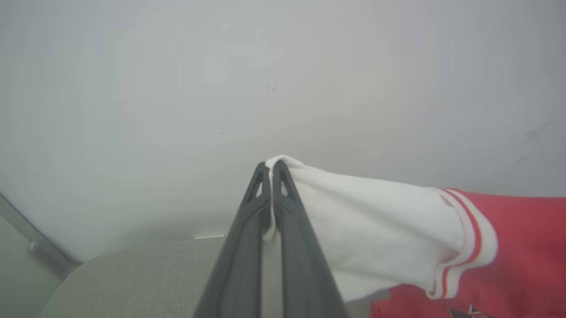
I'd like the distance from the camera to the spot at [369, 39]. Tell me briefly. 14.7 in, roughly.
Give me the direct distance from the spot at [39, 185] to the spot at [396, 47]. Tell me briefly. About 34.2 in apart.
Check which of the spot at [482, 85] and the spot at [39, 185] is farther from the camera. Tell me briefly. the spot at [39, 185]
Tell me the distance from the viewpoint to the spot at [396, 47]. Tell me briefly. 15.0 in.
